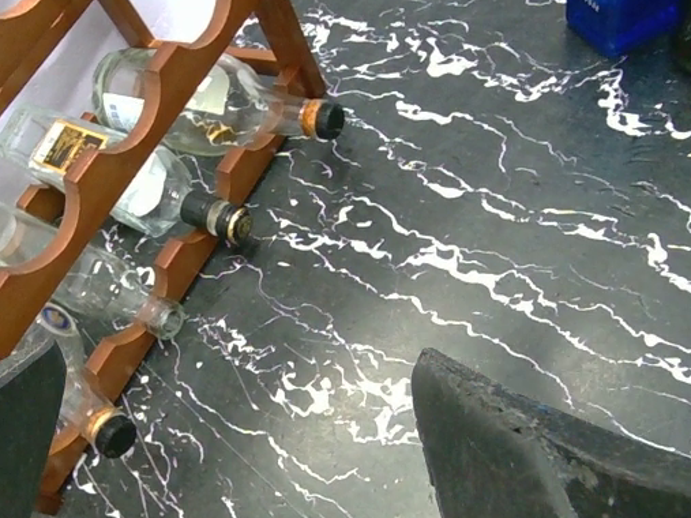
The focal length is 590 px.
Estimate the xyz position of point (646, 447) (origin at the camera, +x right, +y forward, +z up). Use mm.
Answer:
(43, 93, -28)

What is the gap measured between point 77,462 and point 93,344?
0.095m

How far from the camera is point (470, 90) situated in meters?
0.504

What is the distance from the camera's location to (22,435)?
112mm

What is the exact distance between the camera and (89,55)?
23.09 inches

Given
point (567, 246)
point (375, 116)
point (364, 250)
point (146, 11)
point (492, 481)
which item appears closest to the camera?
point (492, 481)

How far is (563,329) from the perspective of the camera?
38.4 centimetres

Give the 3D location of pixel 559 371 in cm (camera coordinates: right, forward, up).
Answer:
(12.4, 37.1, -6.7)

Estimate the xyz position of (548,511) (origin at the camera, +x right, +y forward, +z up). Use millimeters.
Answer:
(28, 86, -35)

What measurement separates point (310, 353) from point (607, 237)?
20.6cm

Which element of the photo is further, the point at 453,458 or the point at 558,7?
the point at 558,7

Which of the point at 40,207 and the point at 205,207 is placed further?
the point at 40,207

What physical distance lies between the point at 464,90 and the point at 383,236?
5.74 inches

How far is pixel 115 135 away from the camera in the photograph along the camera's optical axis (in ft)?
1.592

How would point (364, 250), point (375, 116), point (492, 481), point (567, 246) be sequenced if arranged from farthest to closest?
1. point (375, 116)
2. point (364, 250)
3. point (567, 246)
4. point (492, 481)

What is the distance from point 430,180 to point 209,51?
0.624 feet

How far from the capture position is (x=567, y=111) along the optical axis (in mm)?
466

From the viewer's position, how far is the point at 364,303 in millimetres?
428

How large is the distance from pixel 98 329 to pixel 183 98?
0.637 ft

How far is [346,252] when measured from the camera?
455 mm

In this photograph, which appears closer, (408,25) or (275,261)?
(275,261)

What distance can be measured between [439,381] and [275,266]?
344mm

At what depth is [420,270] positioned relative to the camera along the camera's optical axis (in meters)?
0.431
